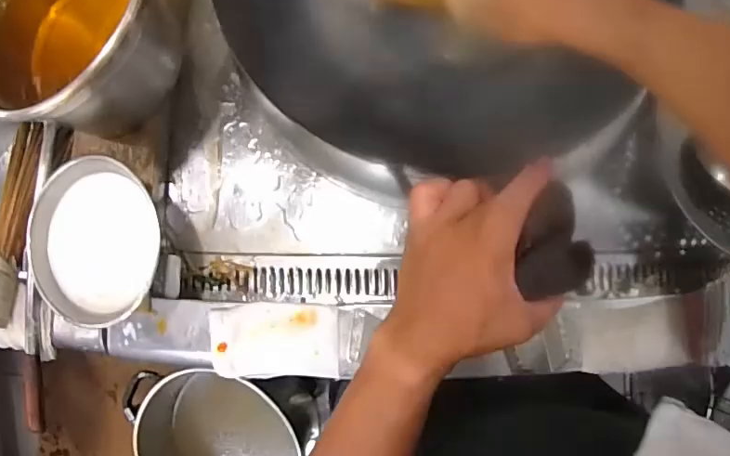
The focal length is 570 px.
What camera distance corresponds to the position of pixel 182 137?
680mm

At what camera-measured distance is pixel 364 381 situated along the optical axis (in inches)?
15.60

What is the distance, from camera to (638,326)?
0.557 meters

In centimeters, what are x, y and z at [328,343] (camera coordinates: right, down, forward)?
(-4.0, 12.0, 59.2)

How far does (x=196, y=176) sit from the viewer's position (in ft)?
2.227

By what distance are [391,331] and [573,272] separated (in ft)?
0.429

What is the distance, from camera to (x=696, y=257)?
60.7 centimetres

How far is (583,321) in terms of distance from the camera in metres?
0.569

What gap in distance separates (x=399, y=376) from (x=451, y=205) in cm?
12.2

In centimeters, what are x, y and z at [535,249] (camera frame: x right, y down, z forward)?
(10.9, 1.4, 35.6)

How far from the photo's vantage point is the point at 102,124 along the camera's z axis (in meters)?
0.583

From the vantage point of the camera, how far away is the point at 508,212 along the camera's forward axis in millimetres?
353

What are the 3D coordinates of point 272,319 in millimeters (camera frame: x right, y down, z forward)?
(-100, 96, 596)

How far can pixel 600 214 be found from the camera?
631 millimetres

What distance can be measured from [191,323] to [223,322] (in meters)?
0.041
